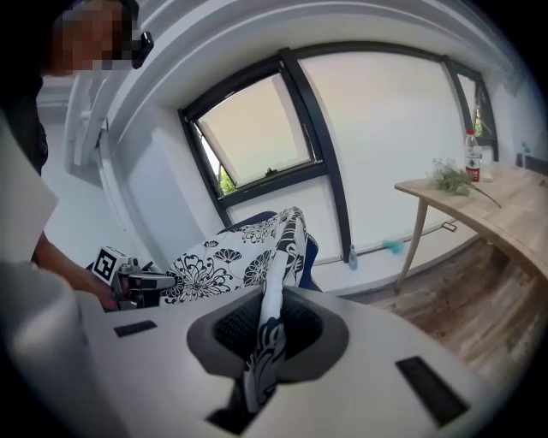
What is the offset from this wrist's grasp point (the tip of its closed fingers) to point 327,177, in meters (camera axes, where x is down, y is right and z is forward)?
(-0.300, 0.323, 0.619)

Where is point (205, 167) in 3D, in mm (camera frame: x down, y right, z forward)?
(-376, -510, 843)

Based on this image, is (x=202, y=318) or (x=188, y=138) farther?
(x=188, y=138)

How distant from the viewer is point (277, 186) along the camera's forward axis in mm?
818

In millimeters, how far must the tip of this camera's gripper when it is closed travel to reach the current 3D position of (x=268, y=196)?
788

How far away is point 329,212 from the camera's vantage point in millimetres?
853

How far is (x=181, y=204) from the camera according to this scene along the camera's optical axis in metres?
0.706

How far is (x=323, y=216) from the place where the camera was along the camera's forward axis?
0.878 m

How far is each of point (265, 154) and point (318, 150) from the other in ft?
1.091

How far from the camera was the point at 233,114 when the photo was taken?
70.0 centimetres

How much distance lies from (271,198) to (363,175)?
0.614m

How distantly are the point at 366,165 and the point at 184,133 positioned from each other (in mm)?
1255

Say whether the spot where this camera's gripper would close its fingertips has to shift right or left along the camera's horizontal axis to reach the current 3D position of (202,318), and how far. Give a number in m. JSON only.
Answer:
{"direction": "left", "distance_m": 0.033}

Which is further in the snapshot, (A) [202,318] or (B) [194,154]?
(B) [194,154]

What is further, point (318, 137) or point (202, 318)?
point (318, 137)

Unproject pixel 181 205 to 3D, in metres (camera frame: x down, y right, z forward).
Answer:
(-0.081, -0.583, 0.709)

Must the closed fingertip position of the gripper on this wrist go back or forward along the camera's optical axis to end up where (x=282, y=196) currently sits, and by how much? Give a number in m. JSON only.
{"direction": "forward", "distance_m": 0.743}

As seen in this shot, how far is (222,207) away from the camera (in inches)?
37.63

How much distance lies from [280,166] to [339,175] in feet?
1.206

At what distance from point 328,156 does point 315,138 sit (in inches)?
5.05

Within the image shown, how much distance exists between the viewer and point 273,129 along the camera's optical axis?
67.3 cm

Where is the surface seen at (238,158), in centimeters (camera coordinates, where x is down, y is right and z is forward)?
(-41.3, -25.0, 82.6)

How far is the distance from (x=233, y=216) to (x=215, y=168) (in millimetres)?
399

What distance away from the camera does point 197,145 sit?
80.0 cm

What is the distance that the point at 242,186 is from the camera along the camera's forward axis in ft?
2.894
